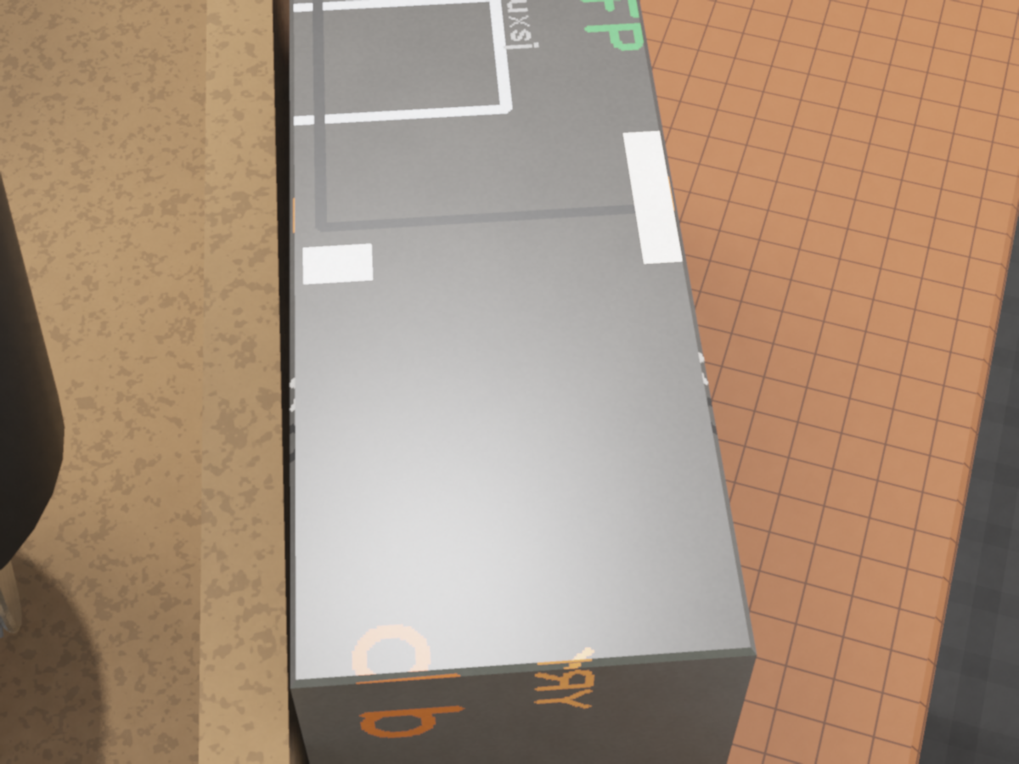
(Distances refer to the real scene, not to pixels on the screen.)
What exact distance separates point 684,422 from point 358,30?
9.2 centimetres

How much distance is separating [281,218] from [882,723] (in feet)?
0.466

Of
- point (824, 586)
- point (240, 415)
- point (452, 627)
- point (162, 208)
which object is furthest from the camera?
point (162, 208)

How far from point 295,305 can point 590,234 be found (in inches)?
1.79

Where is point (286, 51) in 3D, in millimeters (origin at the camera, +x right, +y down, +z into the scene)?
(-45, -67, 332)

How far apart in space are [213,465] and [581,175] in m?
0.071

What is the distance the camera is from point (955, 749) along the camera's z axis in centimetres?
118.7

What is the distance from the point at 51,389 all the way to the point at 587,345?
0.088 m

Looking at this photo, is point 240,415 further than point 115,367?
No

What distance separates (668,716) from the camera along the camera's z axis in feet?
0.732

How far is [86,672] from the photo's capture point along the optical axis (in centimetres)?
30.3

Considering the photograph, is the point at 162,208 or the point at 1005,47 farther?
the point at 1005,47

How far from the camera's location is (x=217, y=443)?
24.6 centimetres

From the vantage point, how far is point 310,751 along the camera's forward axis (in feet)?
0.733

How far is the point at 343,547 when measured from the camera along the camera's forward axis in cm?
21.8

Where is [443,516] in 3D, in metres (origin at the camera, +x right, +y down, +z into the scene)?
(-0.009, 0.018, 0.220)

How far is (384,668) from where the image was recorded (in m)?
0.208

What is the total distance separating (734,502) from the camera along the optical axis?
0.330m

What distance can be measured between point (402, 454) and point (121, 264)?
0.154 metres

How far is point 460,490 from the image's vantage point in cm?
22.3

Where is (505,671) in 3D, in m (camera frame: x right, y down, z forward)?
(0.000, 0.037, 0.208)

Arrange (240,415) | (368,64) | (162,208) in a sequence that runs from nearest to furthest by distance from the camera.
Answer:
(240,415), (368,64), (162,208)

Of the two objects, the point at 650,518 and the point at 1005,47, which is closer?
the point at 650,518
